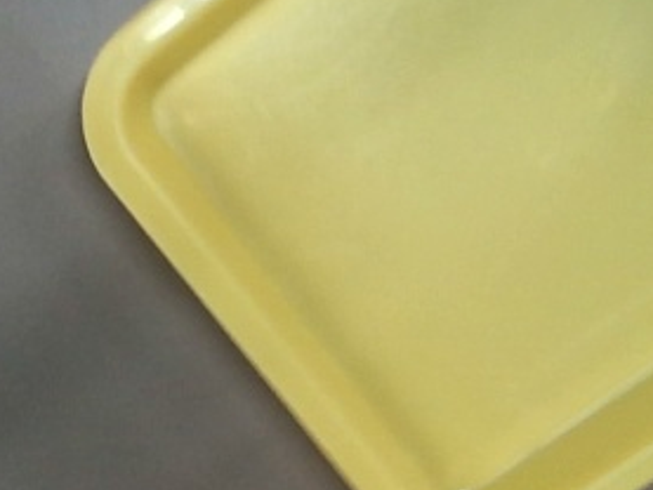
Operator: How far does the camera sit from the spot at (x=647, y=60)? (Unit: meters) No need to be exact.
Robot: 0.38 m
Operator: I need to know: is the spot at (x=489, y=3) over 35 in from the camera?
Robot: no
